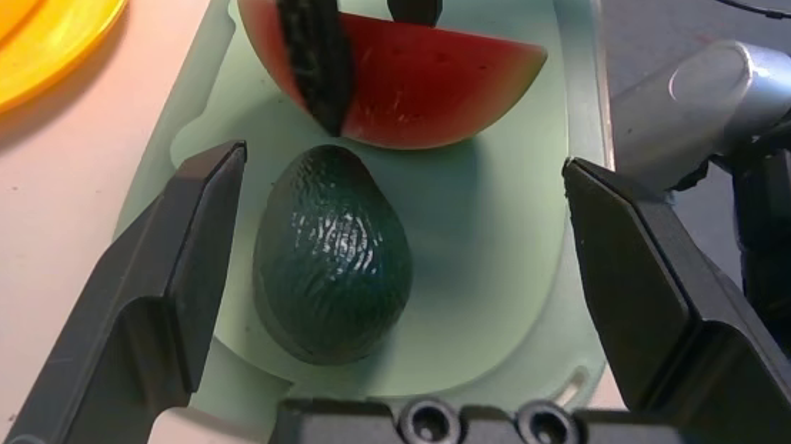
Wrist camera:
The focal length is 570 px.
Planning a pinch grasp on the avocado at [331, 250]: how wide is it? (Unit: m) Leave out the unit.
Answer:
0.050
How long do you think the avocado at [331, 250] is? (Unit: m) Leave out the unit.
Answer:
0.078
